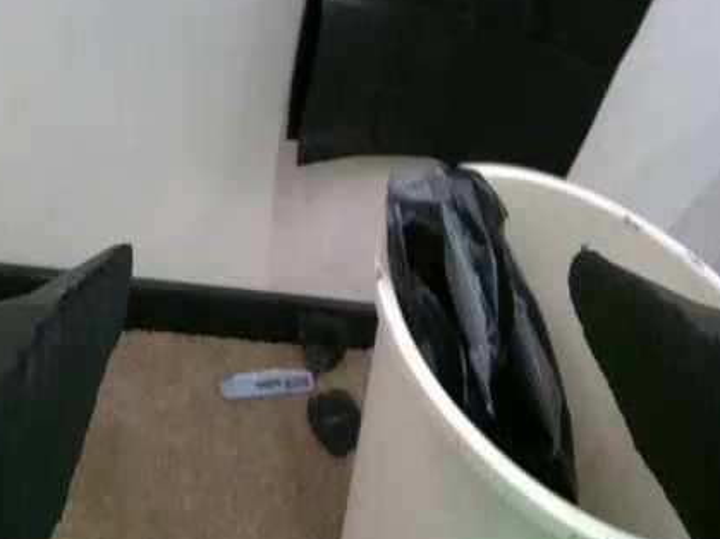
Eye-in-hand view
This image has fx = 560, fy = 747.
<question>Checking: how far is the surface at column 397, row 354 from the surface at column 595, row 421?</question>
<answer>22.3 centimetres</answer>
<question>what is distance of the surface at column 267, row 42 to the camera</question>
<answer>47.7 centimetres</answer>
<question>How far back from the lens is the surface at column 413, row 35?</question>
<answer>48.5 centimetres</answer>
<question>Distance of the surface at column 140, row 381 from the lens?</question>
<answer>54.0 centimetres</answer>
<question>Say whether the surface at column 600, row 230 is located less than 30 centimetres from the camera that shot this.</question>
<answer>no</answer>
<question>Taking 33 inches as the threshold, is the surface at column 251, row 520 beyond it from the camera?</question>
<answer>no</answer>
